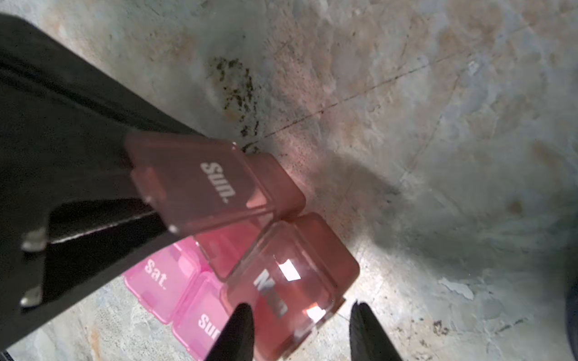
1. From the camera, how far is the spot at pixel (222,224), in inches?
Around 3 in
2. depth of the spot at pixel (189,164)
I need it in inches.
Around 3 in
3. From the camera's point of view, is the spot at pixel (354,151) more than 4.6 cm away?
Yep
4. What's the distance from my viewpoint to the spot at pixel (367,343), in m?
Around 0.08 m
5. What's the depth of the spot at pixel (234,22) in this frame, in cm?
Around 11 cm
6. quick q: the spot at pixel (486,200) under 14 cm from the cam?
Yep
